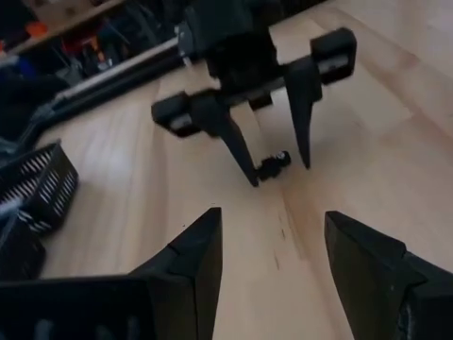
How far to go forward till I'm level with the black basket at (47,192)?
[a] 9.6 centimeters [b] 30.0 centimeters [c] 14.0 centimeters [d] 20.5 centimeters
d

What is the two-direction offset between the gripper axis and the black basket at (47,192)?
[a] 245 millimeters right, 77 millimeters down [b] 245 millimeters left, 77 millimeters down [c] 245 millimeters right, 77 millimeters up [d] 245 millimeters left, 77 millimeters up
b

